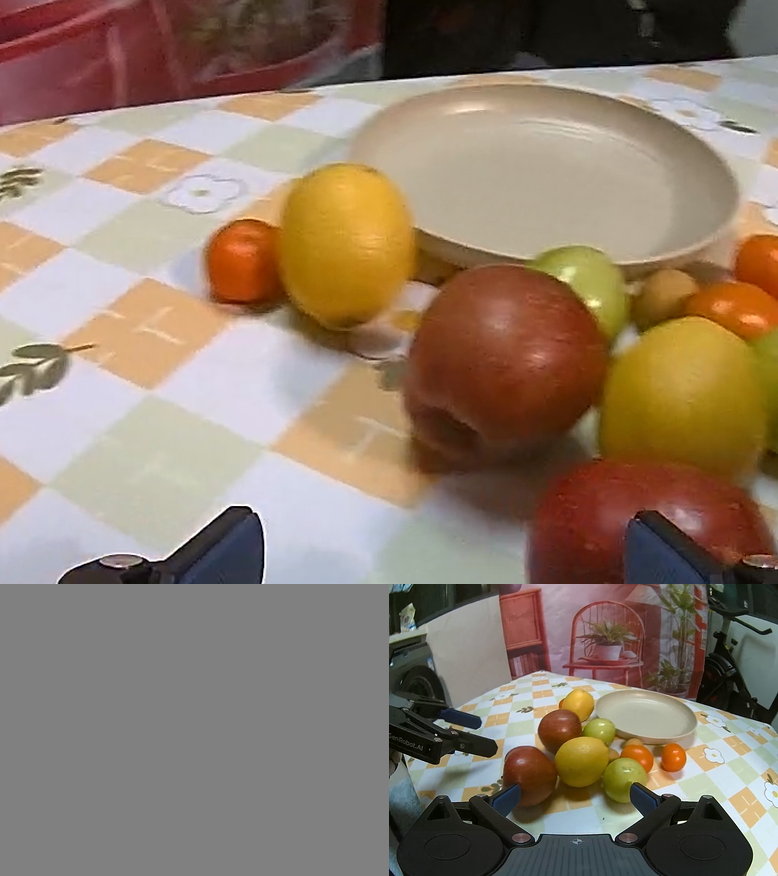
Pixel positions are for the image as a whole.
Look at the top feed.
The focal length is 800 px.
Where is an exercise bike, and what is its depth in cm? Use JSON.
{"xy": [578, 2], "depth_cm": 130.1}
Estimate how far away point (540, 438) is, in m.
0.235
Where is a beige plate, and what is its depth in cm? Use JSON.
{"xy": [551, 178], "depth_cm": 41.4}
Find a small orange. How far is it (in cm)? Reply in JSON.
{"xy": [245, 258], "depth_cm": 31.6}
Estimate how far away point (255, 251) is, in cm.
31.7
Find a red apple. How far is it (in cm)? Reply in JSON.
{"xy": [575, 557], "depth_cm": 17.8}
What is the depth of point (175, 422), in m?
0.273
